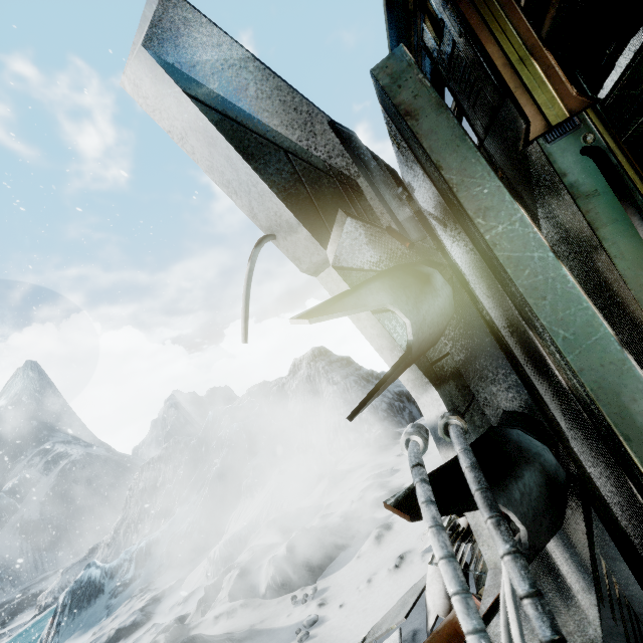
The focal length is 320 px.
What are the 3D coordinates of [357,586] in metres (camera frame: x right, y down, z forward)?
(0.40, 2.98, 3.62)

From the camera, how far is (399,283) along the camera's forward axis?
118cm

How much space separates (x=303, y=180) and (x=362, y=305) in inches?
23.2

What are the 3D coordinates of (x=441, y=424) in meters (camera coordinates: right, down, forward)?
(0.43, 0.37, 1.16)

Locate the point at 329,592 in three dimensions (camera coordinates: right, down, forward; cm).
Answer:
(9, 326, 387)

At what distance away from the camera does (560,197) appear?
0.97m

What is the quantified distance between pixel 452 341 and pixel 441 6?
4.30ft

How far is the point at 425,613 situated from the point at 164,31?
3859 mm

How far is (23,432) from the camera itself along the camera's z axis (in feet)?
159

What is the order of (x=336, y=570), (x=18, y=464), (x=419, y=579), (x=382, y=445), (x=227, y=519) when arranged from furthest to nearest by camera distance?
(x=18, y=464) → (x=227, y=519) → (x=382, y=445) → (x=336, y=570) → (x=419, y=579)

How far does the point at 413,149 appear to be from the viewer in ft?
4.36

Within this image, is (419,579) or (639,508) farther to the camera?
(419,579)

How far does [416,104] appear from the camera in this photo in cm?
121

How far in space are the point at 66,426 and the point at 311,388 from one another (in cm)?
5948

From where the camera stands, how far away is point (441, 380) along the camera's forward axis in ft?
4.45

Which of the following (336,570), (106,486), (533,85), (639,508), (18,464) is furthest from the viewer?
(18,464)

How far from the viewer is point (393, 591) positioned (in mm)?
3186

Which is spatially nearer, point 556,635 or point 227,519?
point 556,635

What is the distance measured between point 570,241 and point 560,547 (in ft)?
3.21

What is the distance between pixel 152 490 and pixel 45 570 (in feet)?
66.7

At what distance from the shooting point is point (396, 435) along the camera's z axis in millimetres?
9555

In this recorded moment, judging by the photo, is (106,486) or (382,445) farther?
(106,486)

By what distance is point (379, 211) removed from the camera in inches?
72.1
